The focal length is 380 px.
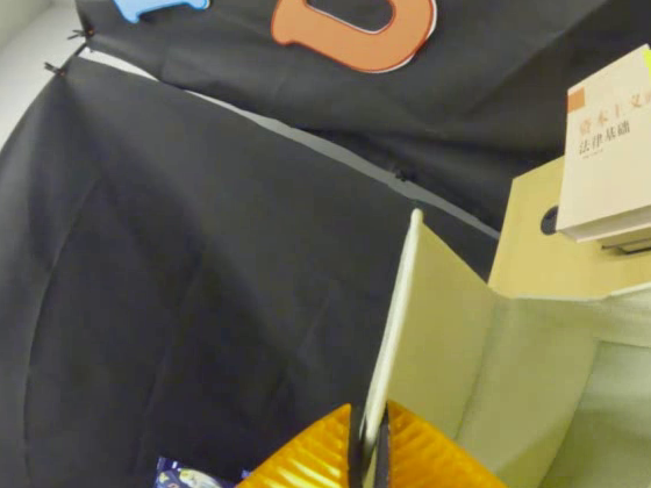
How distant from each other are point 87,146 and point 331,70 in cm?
71.0

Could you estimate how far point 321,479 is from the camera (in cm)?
8.3

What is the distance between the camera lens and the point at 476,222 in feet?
3.053

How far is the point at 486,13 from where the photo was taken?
43.1cm

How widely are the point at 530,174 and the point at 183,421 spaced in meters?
1.075

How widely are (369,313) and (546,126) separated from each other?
2.099 ft

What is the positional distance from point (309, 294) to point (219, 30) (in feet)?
2.471

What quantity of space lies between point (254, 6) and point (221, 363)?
3.073ft

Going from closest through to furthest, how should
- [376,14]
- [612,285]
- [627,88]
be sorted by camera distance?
1. [627,88]
2. [612,285]
3. [376,14]

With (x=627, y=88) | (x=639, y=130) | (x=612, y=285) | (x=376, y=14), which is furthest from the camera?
(x=376, y=14)

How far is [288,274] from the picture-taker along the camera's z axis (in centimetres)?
92.6

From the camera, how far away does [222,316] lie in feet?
3.007

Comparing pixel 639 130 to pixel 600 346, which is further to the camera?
pixel 600 346

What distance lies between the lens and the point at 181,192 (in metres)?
0.910

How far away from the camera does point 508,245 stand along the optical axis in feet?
2.163

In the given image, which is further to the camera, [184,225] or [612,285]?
[184,225]

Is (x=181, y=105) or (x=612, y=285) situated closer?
(x=612, y=285)

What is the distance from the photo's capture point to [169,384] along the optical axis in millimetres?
860

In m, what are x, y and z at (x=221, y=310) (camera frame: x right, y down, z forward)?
(-0.262, 0.188, 0.917)

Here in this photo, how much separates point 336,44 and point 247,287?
661 millimetres

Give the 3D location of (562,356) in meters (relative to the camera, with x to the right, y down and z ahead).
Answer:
(0.223, 0.122, 0.297)

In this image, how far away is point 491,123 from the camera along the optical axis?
0.642 meters

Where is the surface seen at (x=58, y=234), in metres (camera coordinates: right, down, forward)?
(-0.724, -0.039, 0.849)
